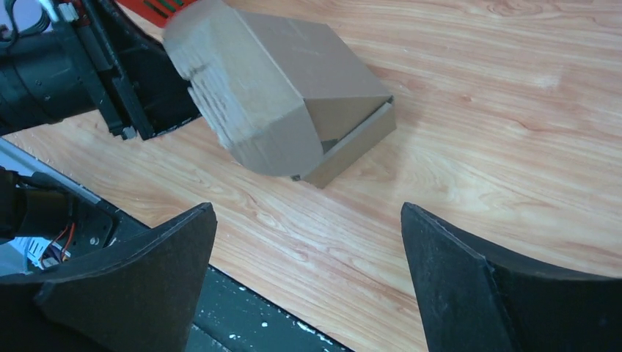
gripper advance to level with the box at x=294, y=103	0.078 metres.
